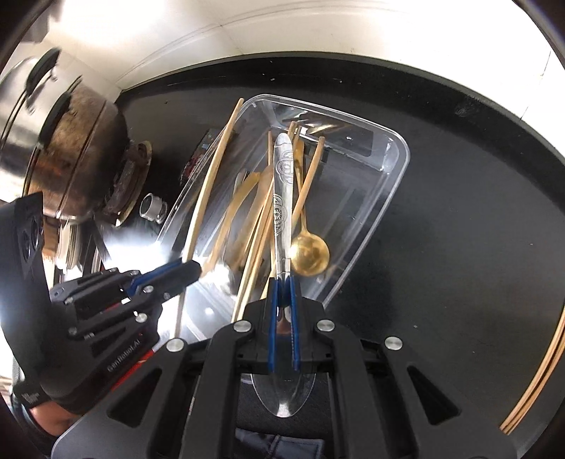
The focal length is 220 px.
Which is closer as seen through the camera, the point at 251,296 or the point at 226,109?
the point at 251,296

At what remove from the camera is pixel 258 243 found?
8.21 inches

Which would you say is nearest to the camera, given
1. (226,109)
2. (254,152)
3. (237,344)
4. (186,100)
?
(237,344)

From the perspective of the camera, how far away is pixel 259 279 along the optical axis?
0.22 m

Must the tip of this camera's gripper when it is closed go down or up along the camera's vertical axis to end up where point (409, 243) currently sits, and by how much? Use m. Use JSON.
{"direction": "up", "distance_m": 0.030}

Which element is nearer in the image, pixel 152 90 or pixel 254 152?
pixel 254 152

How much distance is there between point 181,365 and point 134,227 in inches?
14.24

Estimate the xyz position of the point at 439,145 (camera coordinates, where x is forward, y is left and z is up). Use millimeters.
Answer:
(173, -172, 100)

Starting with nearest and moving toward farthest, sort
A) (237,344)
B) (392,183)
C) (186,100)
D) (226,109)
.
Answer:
1. (237,344)
2. (392,183)
3. (226,109)
4. (186,100)

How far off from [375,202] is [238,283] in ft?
0.53

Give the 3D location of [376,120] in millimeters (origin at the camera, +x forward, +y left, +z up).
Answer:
(205, -110, 134)

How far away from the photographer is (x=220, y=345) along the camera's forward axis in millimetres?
68

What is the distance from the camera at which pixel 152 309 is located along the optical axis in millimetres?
105

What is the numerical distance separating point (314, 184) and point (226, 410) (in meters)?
0.20

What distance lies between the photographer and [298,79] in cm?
25.8

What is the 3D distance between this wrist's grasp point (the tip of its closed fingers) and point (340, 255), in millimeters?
86

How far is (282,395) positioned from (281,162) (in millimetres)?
134

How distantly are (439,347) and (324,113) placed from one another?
0.25 m

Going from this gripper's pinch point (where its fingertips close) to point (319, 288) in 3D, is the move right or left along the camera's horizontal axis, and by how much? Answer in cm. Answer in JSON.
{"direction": "right", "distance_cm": 3.4}

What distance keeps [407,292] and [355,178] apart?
0.12m

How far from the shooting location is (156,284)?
122 millimetres

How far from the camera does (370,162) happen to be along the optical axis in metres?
0.19

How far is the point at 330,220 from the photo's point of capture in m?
0.20

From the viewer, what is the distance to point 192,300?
0.25 m

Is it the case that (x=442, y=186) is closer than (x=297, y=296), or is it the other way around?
(x=297, y=296)

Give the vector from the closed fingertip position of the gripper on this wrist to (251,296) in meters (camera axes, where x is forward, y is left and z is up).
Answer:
(0.086, 0.032, -0.025)

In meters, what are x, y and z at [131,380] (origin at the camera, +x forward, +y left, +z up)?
(0.046, 0.050, -0.047)
